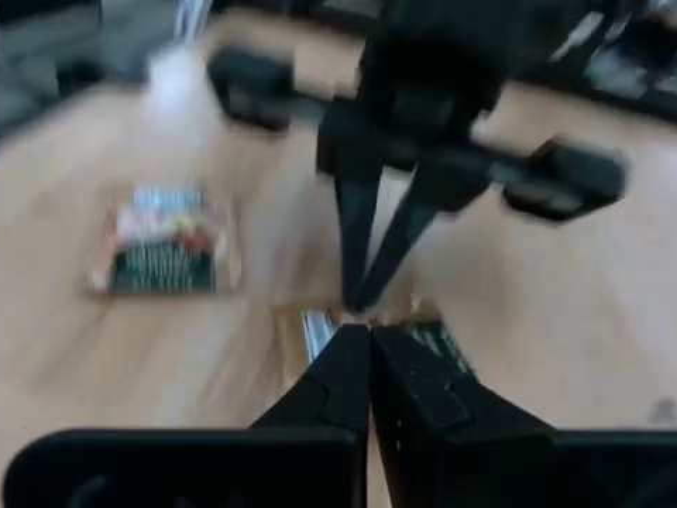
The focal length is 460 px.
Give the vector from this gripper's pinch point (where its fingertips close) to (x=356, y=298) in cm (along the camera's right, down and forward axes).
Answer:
(0.0, 0.1, 9.7)

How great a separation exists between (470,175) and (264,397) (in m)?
0.125

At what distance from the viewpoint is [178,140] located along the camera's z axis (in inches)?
11.06

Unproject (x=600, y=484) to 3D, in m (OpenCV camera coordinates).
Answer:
(0.022, 0.019, 0.038)

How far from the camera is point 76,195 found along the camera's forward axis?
0.226 metres

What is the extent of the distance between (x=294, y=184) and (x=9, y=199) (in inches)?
5.64

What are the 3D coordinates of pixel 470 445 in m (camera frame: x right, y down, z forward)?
(0.015, 0.022, 0.053)

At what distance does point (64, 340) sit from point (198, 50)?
312mm

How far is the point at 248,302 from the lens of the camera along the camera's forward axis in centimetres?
19.6

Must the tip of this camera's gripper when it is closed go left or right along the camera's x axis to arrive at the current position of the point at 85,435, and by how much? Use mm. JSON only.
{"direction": "left", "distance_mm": 27}

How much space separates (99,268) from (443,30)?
16.3cm

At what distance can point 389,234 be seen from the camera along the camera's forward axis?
21.3cm

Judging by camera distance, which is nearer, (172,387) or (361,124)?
(172,387)

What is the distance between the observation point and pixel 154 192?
0.769 feet

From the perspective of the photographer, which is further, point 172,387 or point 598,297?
point 598,297

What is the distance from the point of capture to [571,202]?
20.3 cm

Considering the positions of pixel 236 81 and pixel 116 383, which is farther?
pixel 236 81

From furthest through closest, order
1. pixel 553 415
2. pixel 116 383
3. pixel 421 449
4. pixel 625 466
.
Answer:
pixel 553 415, pixel 116 383, pixel 421 449, pixel 625 466

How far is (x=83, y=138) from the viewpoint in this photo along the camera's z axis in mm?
264

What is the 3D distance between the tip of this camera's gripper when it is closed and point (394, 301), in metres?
0.107

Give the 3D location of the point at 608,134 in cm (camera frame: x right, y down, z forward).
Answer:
(24.6, -10.9, 42.8)

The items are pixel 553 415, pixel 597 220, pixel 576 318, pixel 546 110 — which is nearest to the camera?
pixel 553 415

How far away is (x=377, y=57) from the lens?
20.0 centimetres

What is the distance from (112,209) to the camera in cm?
22.2

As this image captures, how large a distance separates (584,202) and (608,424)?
91 millimetres

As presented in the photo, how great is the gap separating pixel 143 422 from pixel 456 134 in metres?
0.168

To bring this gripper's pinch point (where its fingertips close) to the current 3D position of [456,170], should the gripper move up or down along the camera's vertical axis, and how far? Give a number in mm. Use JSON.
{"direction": "up", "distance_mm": 55}
